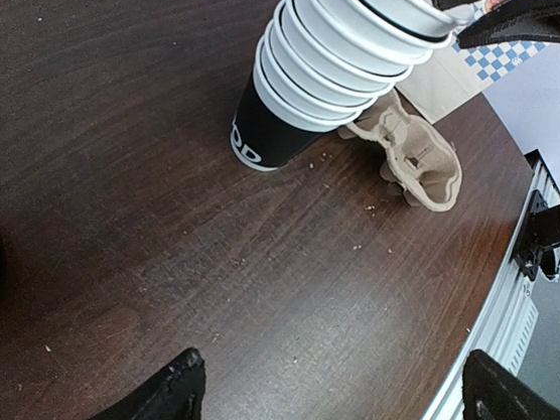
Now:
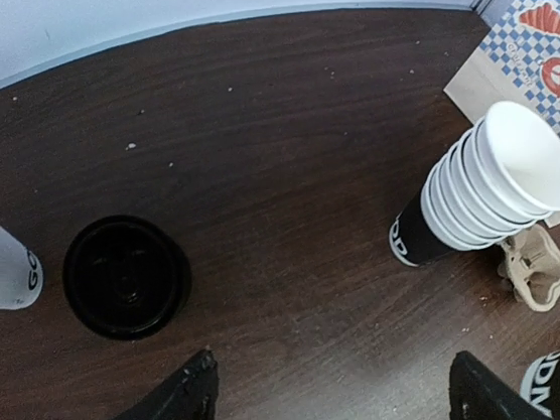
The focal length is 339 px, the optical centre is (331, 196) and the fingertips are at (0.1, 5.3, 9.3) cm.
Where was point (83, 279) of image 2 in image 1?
out of view
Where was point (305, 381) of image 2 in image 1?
[173, 351]
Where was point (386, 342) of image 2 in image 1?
[261, 280]
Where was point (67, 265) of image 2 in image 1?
out of view
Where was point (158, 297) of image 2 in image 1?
out of view
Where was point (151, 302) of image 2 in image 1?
out of view
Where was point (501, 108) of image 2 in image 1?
out of view
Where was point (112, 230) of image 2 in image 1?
out of view
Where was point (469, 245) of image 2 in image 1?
[333, 121]
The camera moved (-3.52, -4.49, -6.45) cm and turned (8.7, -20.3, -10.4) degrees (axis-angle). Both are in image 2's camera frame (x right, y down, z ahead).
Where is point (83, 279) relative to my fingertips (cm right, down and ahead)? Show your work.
In image 1: out of view, so can't triangulate
Depth ~ 18.8 cm
Right of the camera ~ -17.2 cm
Down from the camera ~ 5.8 cm
From the fingertips = (right, down, depth) - fingertips = (-17.2, 5.8, 18.8) - (0.1, 5.3, 9.3) = (-17.3, 0.5, 9.5) cm
Between the fingers? no
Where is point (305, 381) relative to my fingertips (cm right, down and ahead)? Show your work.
In image 1: (173, 351)
Lens distortion: too large to triangulate
Depth ~ 29.0 cm
Right of the camera ~ -2.4 cm
Down from the camera ~ 17.6 cm
From the fingertips = (right, down, depth) - fingertips = (-2.4, 17.6, 29.0) - (0.1, 5.3, 9.3) = (-2.5, 12.3, 19.7) cm
Between the fingers? no
